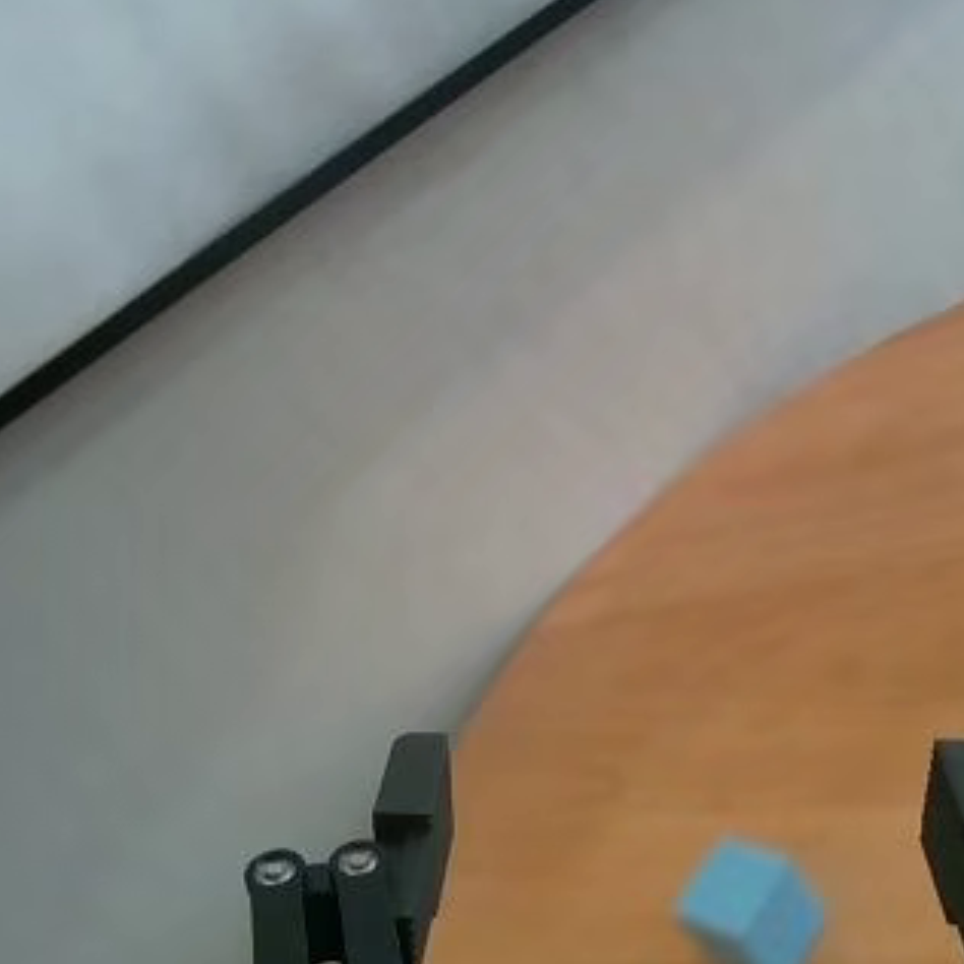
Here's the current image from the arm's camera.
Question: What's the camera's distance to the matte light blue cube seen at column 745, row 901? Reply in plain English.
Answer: The distance from the camera to the matte light blue cube seen at column 745, row 901 is 365 mm.

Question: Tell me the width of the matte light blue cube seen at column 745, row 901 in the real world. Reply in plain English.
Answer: The estimated width of the matte light blue cube seen at column 745, row 901 is 41 mm.

